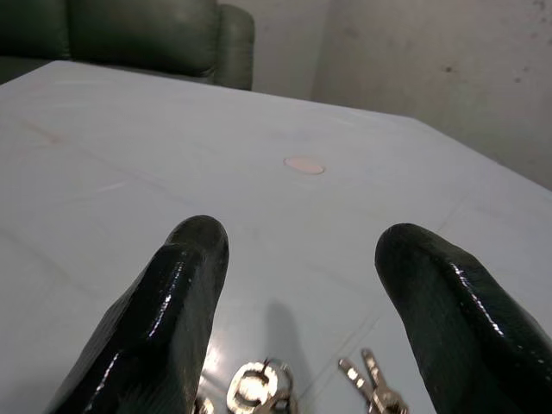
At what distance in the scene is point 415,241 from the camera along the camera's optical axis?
0.086 m

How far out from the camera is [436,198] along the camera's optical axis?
0.401m

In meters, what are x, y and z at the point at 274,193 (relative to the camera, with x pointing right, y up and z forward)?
(-0.004, 0.012, 0.338)

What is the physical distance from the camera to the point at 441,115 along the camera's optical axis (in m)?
0.900

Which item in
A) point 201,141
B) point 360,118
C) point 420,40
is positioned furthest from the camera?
point 420,40

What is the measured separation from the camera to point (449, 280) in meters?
0.069

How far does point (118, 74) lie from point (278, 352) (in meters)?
0.735

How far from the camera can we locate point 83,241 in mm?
227

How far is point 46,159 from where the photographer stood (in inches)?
12.50

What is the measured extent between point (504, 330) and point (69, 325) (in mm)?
186

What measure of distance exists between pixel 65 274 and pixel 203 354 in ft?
0.529

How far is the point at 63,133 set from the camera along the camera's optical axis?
1.235 ft

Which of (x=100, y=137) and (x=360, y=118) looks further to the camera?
(x=360, y=118)

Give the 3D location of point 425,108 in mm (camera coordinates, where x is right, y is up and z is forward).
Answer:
(397, 266, 942)

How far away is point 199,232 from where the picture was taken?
90mm

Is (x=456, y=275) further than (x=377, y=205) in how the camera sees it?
No

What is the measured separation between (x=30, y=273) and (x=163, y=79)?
2.047 ft

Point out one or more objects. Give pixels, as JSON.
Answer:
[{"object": "ring", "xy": [254, 386]}]
